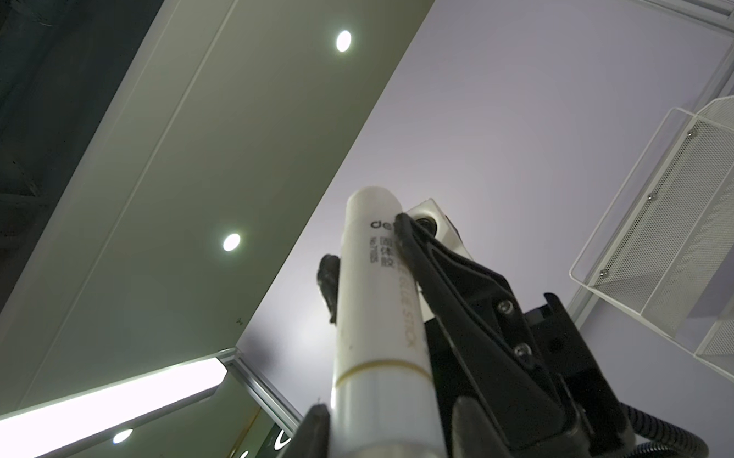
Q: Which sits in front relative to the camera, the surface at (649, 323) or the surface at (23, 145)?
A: the surface at (649, 323)
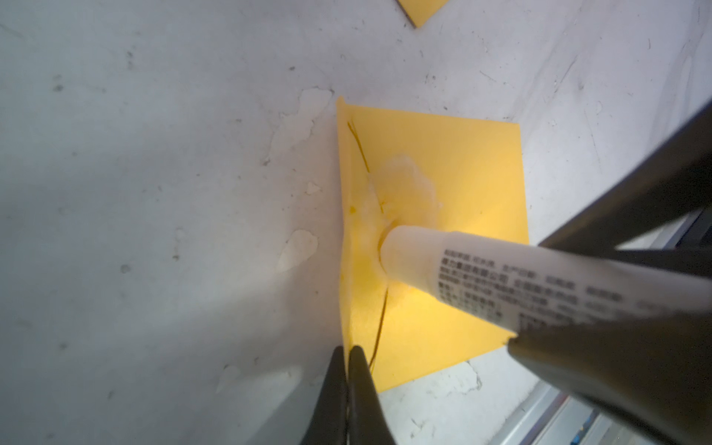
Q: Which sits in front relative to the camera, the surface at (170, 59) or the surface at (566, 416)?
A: the surface at (170, 59)
